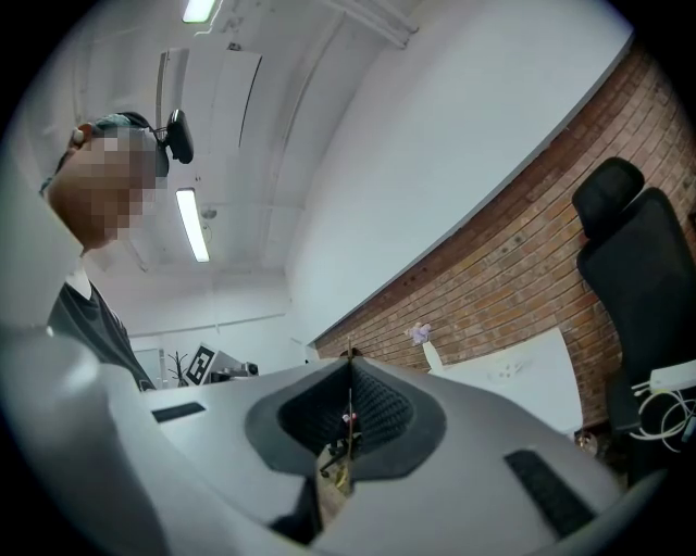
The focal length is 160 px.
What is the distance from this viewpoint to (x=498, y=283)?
678 mm

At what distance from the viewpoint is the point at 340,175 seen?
1.487 meters

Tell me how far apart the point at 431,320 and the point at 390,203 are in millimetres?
843

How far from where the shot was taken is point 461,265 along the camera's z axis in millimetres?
839

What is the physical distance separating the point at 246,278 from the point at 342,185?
110.16 inches

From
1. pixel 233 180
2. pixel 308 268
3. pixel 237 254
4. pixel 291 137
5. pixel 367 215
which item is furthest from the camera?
pixel 237 254

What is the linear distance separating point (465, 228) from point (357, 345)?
1542mm

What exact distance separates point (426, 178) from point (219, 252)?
3.178m

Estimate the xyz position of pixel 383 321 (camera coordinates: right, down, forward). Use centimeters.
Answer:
(29.2, 39.0, 141.2)

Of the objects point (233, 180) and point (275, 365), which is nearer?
point (233, 180)

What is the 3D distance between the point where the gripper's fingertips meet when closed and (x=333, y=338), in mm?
2292

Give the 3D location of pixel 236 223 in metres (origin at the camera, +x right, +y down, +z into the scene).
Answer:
(-1.708, -0.827, 2.115)

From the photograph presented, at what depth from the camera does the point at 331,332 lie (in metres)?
2.274

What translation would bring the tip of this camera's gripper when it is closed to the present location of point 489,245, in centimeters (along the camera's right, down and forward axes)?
(73.6, -22.1, 59.3)

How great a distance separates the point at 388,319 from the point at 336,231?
3.270 feet

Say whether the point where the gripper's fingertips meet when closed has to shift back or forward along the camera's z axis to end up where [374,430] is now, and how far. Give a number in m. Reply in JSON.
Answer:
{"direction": "back", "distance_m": 0.035}

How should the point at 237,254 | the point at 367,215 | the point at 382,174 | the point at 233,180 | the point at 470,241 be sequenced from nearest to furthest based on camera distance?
the point at 470,241
the point at 382,174
the point at 367,215
the point at 233,180
the point at 237,254

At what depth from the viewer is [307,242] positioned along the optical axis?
2319mm

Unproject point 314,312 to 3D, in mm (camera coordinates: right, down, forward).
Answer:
(-512, 495, 2315)

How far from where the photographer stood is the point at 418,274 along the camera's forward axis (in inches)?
42.90

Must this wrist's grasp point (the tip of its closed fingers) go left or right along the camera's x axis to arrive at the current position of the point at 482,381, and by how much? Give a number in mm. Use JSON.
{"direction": "right", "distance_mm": 594}

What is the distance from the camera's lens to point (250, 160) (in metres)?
1.478

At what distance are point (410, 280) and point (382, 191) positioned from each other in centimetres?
67.6

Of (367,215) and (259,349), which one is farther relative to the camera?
(259,349)

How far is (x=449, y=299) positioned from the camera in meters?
0.915

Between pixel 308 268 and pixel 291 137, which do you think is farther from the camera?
pixel 308 268

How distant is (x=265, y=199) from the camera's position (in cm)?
200.0
